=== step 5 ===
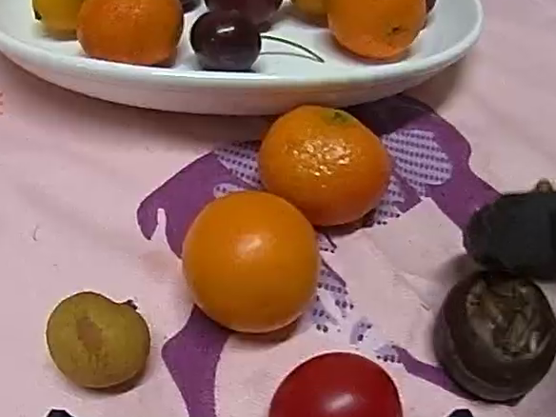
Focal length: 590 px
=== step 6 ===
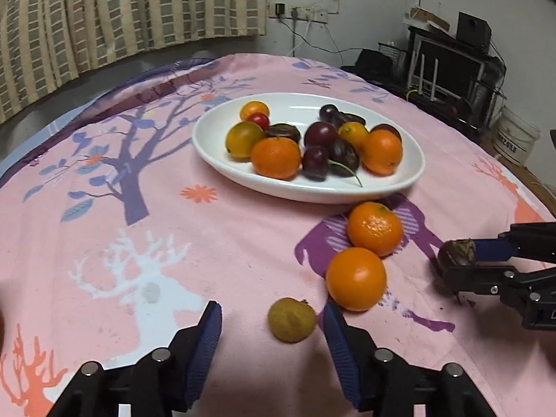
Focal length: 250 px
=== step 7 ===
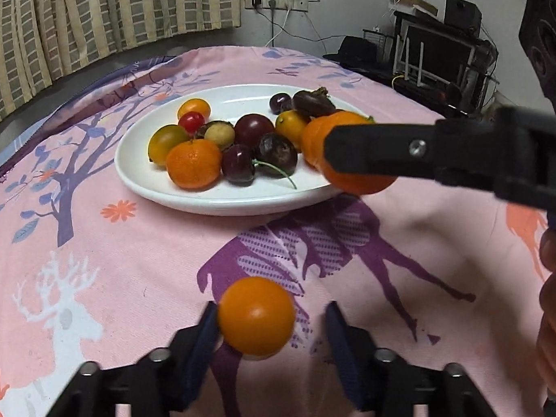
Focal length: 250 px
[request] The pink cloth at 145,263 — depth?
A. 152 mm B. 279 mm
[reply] A
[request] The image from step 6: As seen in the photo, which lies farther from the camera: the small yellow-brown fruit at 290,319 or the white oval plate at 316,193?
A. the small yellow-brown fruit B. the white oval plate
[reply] B
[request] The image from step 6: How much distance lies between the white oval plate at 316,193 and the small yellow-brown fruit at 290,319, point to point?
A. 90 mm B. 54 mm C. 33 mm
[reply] A
